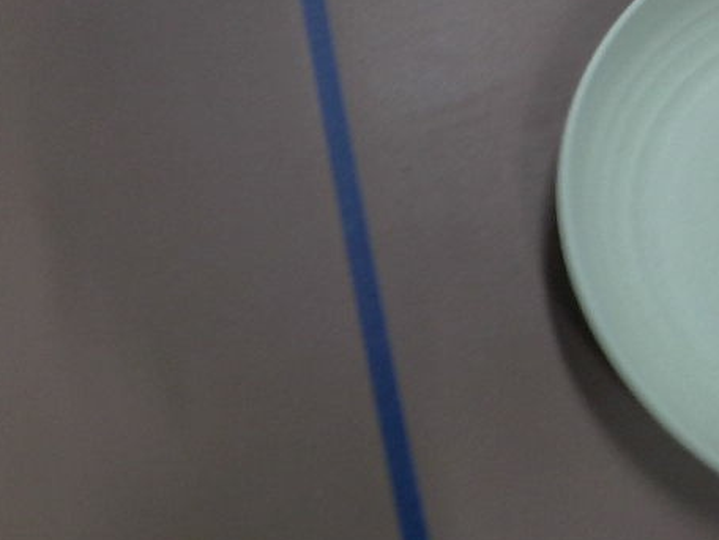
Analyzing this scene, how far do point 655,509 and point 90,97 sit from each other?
274 mm

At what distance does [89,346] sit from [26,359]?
2.6 cm

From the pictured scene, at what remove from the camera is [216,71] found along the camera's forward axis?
0.991 feet

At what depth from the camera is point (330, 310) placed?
282 millimetres

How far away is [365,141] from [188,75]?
7.9 cm

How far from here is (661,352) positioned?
10.15 inches

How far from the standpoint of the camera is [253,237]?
289 mm

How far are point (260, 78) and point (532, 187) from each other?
0.12m

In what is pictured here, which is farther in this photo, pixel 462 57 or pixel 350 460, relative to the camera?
pixel 462 57

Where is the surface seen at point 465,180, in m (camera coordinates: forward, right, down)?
(0.287, 0.042, -0.035)

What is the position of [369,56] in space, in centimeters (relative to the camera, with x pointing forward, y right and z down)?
(29.9, 0.4, -8.6)

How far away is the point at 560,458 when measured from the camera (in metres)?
0.27

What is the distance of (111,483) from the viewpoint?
0.908 feet

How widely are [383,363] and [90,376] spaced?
0.381 feet

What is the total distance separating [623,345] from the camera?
25.4 cm

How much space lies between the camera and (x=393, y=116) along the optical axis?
0.29 metres

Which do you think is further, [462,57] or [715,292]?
[462,57]

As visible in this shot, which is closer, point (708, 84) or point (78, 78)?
point (708, 84)

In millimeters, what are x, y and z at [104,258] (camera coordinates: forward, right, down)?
(292, -103, -5)

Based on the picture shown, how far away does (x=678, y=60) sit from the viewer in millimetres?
279

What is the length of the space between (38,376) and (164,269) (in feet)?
0.22
